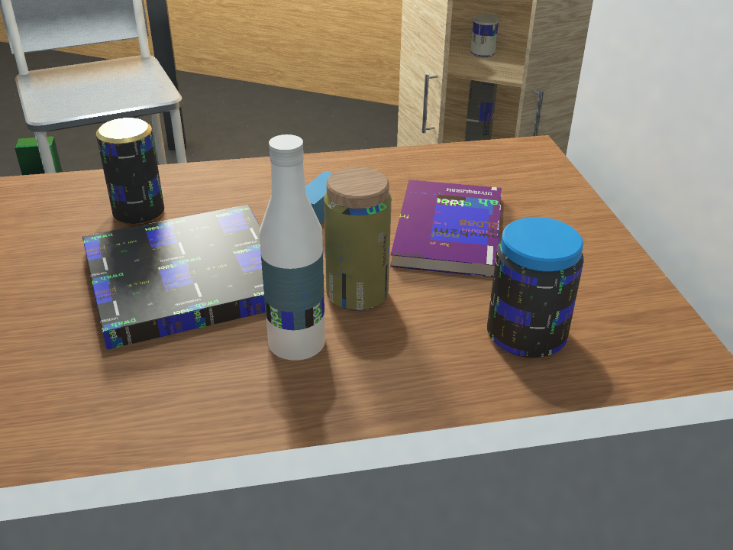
sensor-to-jar located at (534, 286) distance (millimetres): 759
sensor-to-box located at (175, 275) distance (millimetres): 886
sensor-to-bottle located at (292, 257) distance (millimetres): 737
sensor-to-pixel (206, 548) distance (millimetres): 408
